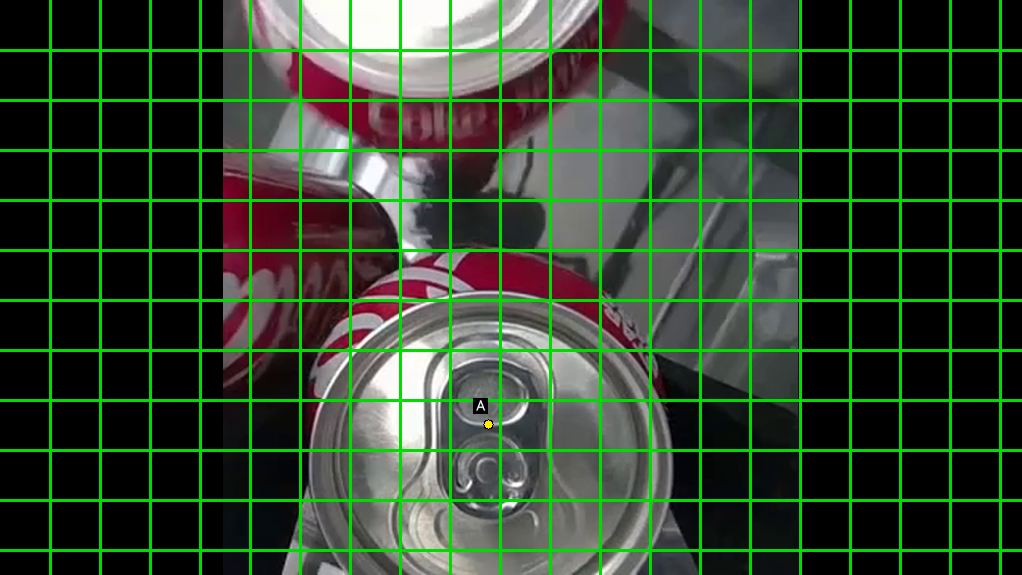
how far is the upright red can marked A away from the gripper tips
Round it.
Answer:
0.03 metres
